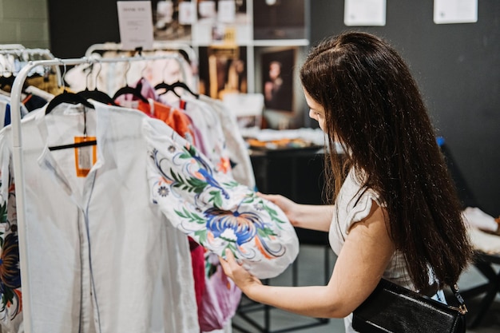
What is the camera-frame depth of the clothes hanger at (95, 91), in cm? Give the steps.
Edge pixels: (79, 91), (118, 105)
True size across the line of sight ≈ 12.8 cm
Size in pixels = √((118 − 79)² + (105 − 91)²) = 41 px
Focal length ≈ 610 px
Distance from the camera = focal length × true size ÷ size in pixels = 610 × 12.8 ÷ 41 = 190.4 cm
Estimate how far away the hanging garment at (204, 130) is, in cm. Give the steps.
Edge pixels: (192, 98), (227, 173)
True size across the line of sight ≈ 33.3 cm
Size in pixels = √((227 − 192)² + (173 − 98)²) = 83 px
Distance from the camera = focal length × true size ÷ size in pixels = 610 × 33.3 ÷ 83 = 244.7 cm
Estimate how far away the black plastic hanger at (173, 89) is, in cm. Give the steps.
Edge pixels: (154, 87), (199, 97)
True size across the line of sight ≈ 19.1 cm
Size in pixels = √((199 − 154)² + (97 − 87)²) = 46 px
Distance from the camera = focal length × true size ÷ size in pixels = 610 × 19.1 ÷ 46 = 253.3 cm
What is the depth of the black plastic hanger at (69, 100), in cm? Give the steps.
Edge pixels: (44, 112), (94, 106)
True size across the line of sight ≈ 14.3 cm
Size in pixels = √((94 − 44)² + (112 − 106)²) = 50 px
Distance from the camera = focal length × true size ÷ size in pixels = 610 × 14.3 ÷ 50 = 174.5 cm
